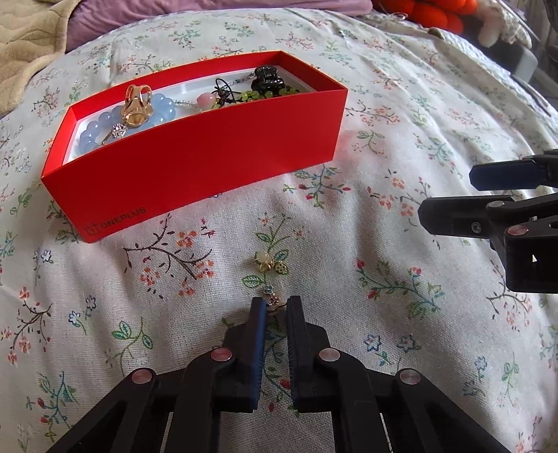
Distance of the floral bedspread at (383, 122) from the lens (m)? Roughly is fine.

0.21

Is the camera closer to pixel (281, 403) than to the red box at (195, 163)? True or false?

true

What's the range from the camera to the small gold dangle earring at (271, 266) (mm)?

130

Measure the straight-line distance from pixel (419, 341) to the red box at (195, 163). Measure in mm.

150

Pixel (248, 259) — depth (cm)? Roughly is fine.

13

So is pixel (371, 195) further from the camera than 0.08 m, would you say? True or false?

true

